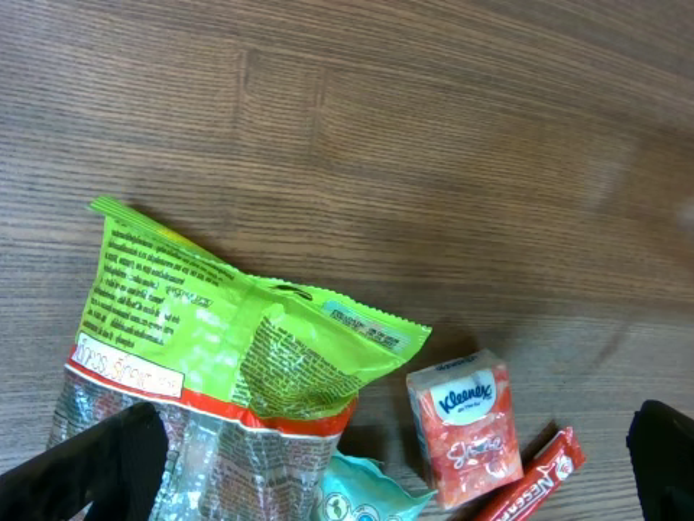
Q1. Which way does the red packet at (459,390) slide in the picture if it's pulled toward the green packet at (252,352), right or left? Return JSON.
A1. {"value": "left"}

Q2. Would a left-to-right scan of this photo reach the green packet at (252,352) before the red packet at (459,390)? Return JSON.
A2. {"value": "yes"}

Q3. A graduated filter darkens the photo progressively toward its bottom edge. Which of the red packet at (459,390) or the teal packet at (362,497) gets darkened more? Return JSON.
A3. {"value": "the teal packet"}

